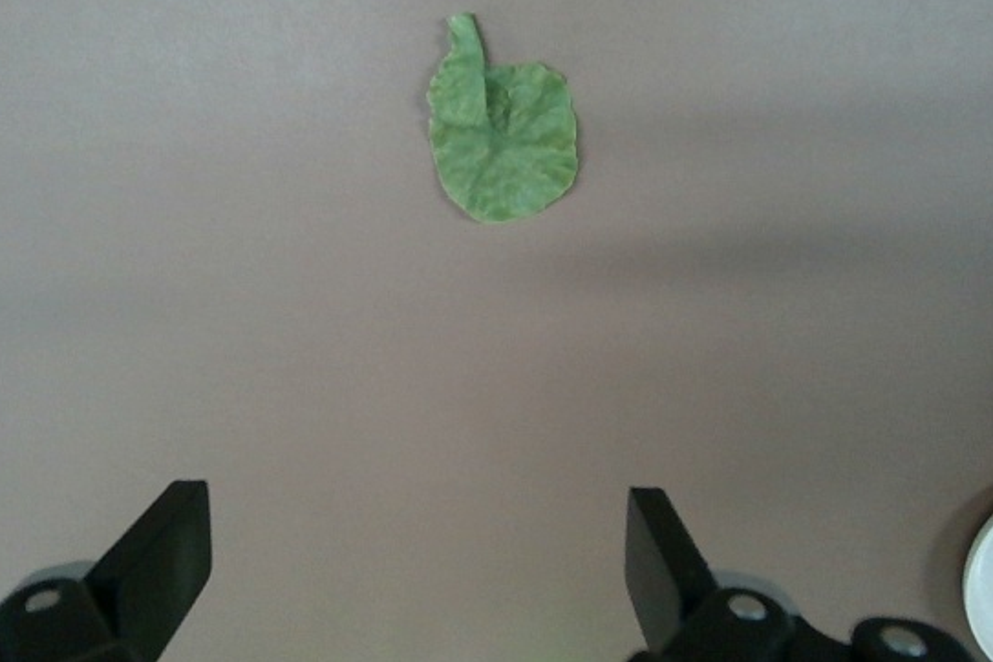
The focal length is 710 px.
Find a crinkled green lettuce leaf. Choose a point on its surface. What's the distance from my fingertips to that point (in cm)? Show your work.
Where the fingertips would meet: pixel (420, 522), depth ≈ 16.4 cm
Crinkled green lettuce leaf: pixel (500, 132), depth ≈ 50.7 cm
Ahead = object depth − fingertip depth = 50.7 − 16.4 = 34.3 cm
Right of the fingertips ≈ 3.6 cm
Down from the fingertips ≈ -15.0 cm
Total distance = √(ahead² + right² + down²) = √(34.3² + 3.6² + (-15.0)²) = 37.6 cm
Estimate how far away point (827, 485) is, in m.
0.573
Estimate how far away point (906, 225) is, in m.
0.517
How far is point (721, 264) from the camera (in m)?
0.529
